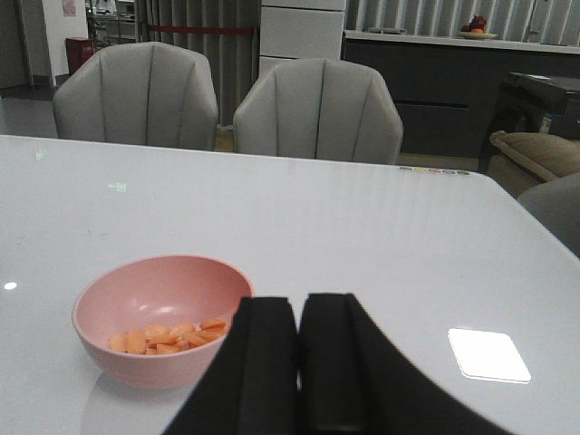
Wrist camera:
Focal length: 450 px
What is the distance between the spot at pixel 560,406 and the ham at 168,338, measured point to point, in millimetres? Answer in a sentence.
Going straight from the spot at pixel 560,406 to the ham at 168,338 covers 318 mm.
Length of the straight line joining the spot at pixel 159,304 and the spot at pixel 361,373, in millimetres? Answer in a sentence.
The straight-line distance between the spot at pixel 159,304 and the spot at pixel 361,373 is 350 mm.
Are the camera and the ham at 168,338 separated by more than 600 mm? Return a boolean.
False
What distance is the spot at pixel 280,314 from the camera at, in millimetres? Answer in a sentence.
The range from the camera to the spot at pixel 280,314 is 104 mm.
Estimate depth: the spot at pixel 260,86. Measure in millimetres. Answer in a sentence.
In this image, the depth of the spot at pixel 260,86 is roughly 1263 mm.
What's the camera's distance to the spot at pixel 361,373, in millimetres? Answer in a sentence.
In camera coordinates, the spot at pixel 361,373 has a depth of 87 mm.
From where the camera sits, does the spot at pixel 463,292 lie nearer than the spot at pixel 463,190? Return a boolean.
True
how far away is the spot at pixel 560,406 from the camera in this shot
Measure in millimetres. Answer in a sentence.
The z-distance from the camera to the spot at pixel 560,406 is 354 mm.
